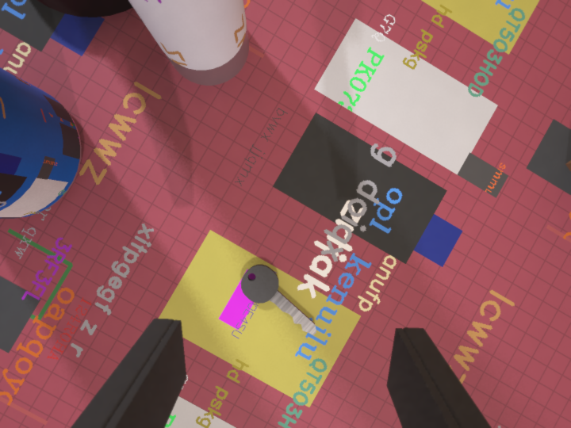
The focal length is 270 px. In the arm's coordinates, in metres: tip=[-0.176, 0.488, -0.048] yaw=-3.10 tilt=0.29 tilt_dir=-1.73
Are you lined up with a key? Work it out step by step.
Key: pixel (270, 292)
Going straight down, the gripper lands at: (282, 304)
Gap right in the image ≈ -0.006 m
Gap up in the image ≈ 0.005 m
Image right, in the arm's axes = (cos(yaw), sin(yaw)) = (cos(-3.10), sin(-3.10)) = (-0.999, -0.042)
Image up, in the arm's axes = (-sin(yaw), cos(yaw)) = (0.042, -0.999)
Move = gap right × image right + gap up × image up = -0.006 × (-0.999, -0.042) + 0.005 × (0.042, -0.999) = (0.006, -0.005) m
Goal = tip + move = (-0.176, 0.488) + (0.006, -0.005) = (-0.170, 0.483) m
Distance to move = √(0.006² + (-0.005)²) = 0.008 m
Lined up (within 0.02 m)? 0.008 < 0.02, so yes
